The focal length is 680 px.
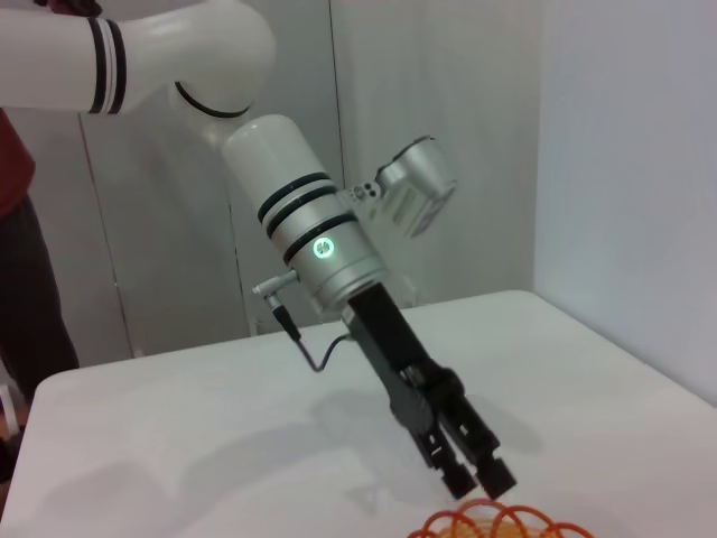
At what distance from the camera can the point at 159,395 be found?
691 millimetres

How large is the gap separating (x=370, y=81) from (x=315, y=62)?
0.277 metres

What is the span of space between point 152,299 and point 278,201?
1.587m

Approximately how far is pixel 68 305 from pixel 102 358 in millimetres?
183

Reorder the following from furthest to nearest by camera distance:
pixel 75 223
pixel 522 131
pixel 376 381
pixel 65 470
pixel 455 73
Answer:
1. pixel 75 223
2. pixel 455 73
3. pixel 522 131
4. pixel 376 381
5. pixel 65 470

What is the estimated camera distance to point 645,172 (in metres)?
0.666

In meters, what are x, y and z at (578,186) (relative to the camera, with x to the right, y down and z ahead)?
(0.240, -0.096, 0.771)

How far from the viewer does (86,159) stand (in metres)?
1.751

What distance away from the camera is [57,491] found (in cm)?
55.5

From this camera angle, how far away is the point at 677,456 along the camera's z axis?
1.864 ft

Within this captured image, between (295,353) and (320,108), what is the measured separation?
1.312m

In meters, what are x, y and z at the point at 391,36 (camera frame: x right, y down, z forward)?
(0.057, -0.529, 1.538)

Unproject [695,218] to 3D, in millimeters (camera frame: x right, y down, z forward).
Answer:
(296, -48, 616)

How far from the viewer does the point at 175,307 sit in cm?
195.9

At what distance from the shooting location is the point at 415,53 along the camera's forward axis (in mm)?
1438

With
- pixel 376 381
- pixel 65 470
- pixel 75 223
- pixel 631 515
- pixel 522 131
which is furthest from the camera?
pixel 75 223

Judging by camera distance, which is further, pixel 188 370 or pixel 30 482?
pixel 188 370

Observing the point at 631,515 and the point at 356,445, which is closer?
the point at 631,515

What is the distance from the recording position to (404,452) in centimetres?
58.6

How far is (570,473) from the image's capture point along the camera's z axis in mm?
552

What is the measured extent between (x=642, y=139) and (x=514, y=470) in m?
0.342

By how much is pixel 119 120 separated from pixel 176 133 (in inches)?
5.60
